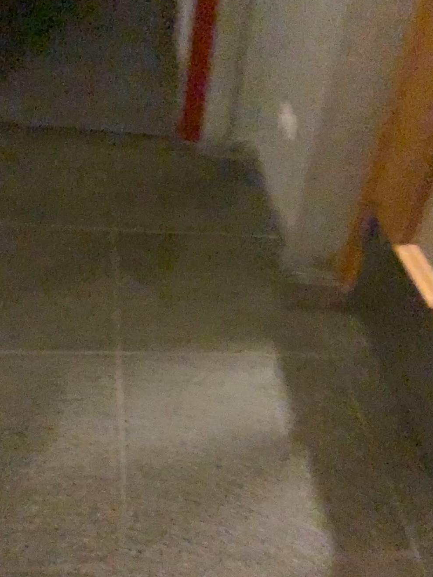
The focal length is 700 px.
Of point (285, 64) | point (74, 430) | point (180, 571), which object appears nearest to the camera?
point (180, 571)

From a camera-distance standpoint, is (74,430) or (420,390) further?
(420,390)

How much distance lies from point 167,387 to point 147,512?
0.43m

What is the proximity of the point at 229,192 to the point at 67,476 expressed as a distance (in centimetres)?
159

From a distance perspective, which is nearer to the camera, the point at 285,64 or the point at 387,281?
the point at 387,281

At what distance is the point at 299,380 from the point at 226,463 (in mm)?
409

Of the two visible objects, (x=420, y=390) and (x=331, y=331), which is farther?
(x=331, y=331)

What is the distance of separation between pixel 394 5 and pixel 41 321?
4.45 feet

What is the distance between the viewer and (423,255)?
8.05 ft

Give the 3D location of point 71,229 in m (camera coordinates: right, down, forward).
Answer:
(-0.53, -0.21, 2.55)

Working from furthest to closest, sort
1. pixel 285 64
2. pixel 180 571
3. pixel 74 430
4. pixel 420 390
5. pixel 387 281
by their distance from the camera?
pixel 285 64 > pixel 387 281 > pixel 420 390 > pixel 74 430 > pixel 180 571

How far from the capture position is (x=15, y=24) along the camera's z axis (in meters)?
4.25

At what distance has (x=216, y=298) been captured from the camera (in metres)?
2.34

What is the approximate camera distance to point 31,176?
2.82m

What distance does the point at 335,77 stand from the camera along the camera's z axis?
7.09ft

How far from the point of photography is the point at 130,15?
4.68 meters

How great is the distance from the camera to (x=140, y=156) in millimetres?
3094

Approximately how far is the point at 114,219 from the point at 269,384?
98cm

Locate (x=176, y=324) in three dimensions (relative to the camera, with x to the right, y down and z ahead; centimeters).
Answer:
(-12, 11, 220)

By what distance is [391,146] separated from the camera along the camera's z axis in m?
2.16

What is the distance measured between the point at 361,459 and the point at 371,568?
1.07 feet

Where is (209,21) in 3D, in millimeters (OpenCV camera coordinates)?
(-28, -1108, 2977)

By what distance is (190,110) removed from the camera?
319cm
